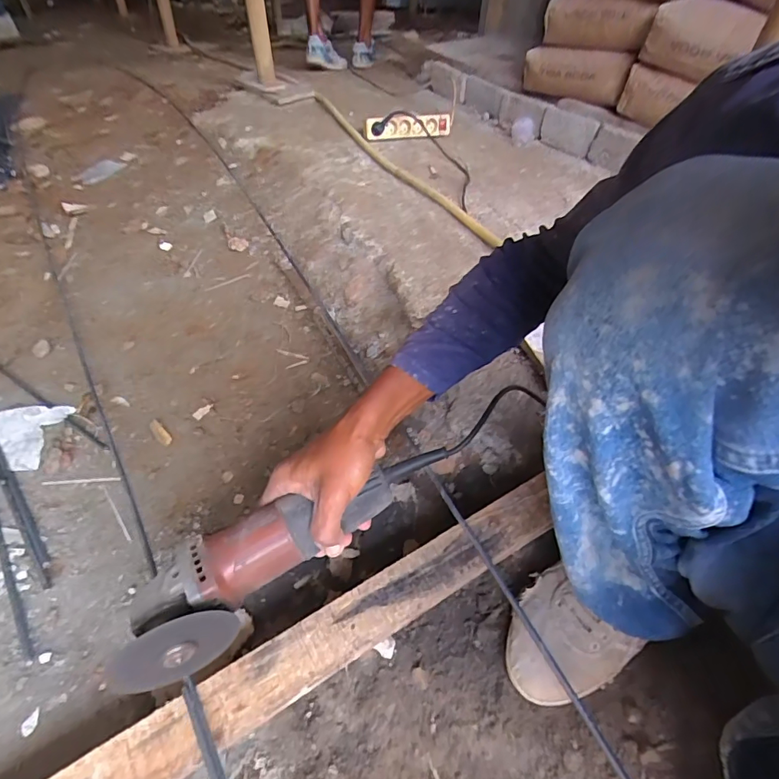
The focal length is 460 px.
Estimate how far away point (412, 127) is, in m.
1.400
